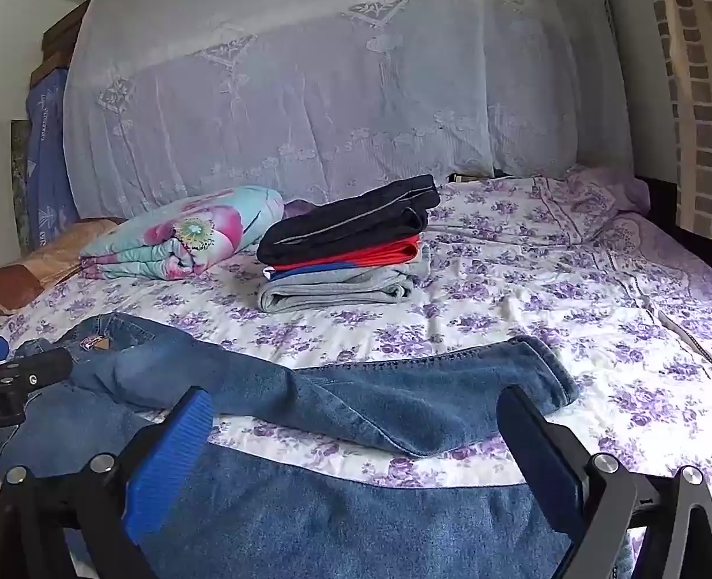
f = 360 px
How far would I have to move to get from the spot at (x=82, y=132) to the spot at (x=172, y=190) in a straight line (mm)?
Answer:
The spot at (x=172, y=190) lies at a distance from the spot at (x=82, y=132) of about 484 mm.
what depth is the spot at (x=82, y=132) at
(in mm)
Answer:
The z-distance from the camera to the spot at (x=82, y=132) is 918 mm.
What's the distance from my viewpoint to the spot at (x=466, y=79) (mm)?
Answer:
The distance between the lens and the spot at (x=466, y=79) is 735 mm.
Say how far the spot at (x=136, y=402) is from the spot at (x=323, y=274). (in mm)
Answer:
The actual distance between the spot at (x=136, y=402) and the spot at (x=323, y=274) is close to 295 mm.
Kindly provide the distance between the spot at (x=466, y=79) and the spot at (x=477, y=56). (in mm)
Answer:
The distance separating the spot at (x=466, y=79) and the spot at (x=477, y=56) is roughly 76 mm.
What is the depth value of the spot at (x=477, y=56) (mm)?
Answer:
The spot at (x=477, y=56) is at a depth of 711 mm.
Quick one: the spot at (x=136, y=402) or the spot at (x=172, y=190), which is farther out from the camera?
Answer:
Out of the spot at (x=172, y=190) and the spot at (x=136, y=402), the one further from the camera is the spot at (x=172, y=190).
